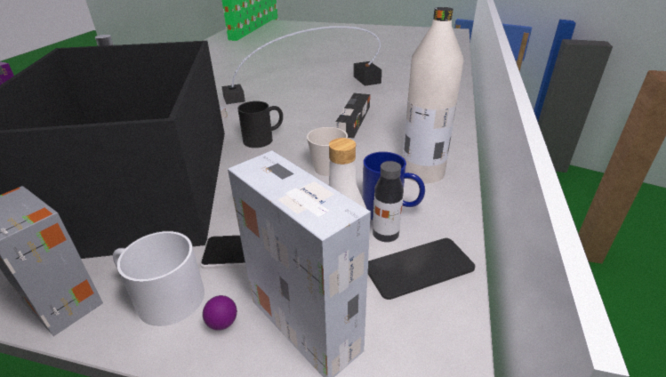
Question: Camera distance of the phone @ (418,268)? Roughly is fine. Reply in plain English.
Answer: 0.59 m, roughly.

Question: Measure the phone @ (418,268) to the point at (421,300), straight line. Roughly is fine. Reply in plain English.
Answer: Around 0.05 m, point to point.

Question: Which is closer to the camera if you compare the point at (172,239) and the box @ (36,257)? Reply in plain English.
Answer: That would be the box @ (36,257).

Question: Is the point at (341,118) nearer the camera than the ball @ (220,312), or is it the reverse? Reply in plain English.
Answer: The ball @ (220,312).

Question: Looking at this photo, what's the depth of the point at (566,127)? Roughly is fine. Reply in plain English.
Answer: The point at (566,127) sits about 2.38 m away.

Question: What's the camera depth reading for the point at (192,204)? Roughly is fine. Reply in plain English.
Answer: 0.61 m or so.

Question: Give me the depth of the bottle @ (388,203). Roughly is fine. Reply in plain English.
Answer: Roughly 0.61 m from the viewpoint.

